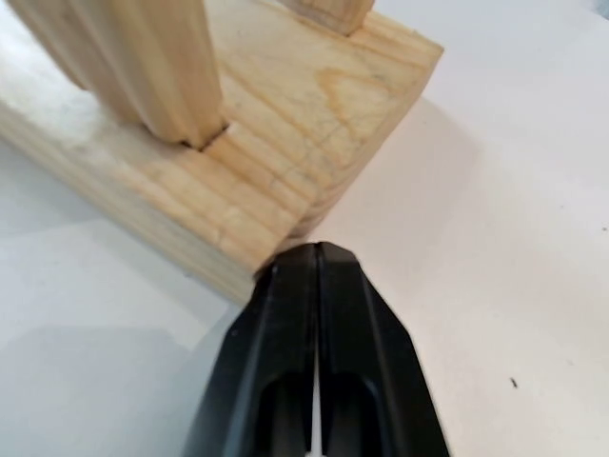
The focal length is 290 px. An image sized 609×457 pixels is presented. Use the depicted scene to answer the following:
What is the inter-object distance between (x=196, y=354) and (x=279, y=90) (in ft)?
0.279

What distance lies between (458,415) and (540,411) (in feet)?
0.094

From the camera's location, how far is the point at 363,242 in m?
0.101

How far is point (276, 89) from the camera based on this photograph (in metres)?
0.094

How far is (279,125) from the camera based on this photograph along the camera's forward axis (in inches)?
3.43

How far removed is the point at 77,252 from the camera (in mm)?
89

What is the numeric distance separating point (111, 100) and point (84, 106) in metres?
0.018

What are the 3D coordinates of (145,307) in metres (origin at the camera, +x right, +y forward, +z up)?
(-0.049, 0.085, -0.019)

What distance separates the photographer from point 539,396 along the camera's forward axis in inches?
3.58

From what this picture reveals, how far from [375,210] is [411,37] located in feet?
0.262

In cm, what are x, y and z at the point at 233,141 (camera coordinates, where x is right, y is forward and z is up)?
(-2.1, 8.1, 2.8)

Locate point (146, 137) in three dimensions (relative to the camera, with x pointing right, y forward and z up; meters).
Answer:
(-0.043, 0.076, 0.027)

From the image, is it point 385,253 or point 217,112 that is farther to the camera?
point 385,253

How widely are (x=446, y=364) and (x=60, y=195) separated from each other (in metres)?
0.137

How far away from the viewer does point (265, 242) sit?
2.77 inches

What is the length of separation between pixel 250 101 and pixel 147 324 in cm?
7.3

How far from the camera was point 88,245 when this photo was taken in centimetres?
9.0

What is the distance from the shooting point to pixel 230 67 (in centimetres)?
9.5

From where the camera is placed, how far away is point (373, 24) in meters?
0.124

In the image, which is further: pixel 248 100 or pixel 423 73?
pixel 423 73

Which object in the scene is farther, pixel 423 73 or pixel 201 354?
pixel 423 73
